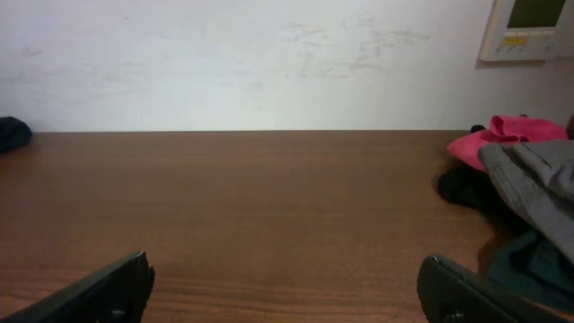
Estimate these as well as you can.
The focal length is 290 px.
lateral correction for the grey garment located at (543, 207): Right: 10.9 inches.
distance from camera to the grey garment located at (543, 207): 12.2 inches.
